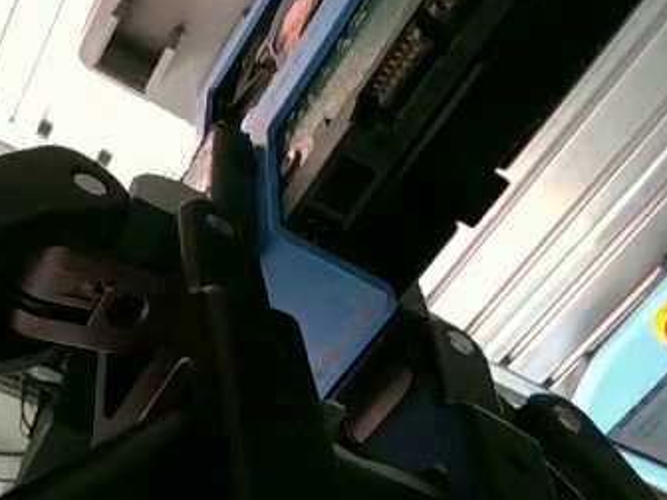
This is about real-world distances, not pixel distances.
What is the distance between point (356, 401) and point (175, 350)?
0.05m

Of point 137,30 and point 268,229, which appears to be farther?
point 137,30

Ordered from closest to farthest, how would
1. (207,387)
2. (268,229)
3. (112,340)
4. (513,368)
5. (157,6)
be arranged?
1. (207,387)
2. (112,340)
3. (268,229)
4. (157,6)
5. (513,368)

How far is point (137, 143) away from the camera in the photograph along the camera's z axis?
0.47 metres

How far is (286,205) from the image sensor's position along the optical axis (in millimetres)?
137

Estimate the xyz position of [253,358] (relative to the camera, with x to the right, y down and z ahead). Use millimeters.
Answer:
(-9, 13, 91)

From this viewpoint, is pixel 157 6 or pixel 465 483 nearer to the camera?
pixel 465 483

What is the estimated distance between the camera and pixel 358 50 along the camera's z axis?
139 mm

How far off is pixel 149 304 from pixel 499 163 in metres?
0.06

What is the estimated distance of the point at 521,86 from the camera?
0.409 feet

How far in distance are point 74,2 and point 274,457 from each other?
0.41 meters

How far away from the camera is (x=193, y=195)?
0.426 feet

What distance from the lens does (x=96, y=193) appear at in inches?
4.26

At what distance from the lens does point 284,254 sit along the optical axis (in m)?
0.13

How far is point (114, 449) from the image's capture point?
0.08 m

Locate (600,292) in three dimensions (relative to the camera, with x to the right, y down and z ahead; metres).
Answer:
(0.179, 0.029, 0.555)

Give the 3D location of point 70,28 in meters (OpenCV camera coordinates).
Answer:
(-0.150, -0.127, 0.438)

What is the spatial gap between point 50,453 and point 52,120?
0.89 m

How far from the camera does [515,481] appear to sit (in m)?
0.10

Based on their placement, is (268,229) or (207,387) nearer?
(207,387)

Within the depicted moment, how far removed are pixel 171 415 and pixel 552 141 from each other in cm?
44.3

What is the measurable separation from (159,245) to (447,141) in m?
0.05

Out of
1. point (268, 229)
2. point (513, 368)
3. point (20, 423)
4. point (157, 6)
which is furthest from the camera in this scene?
point (20, 423)
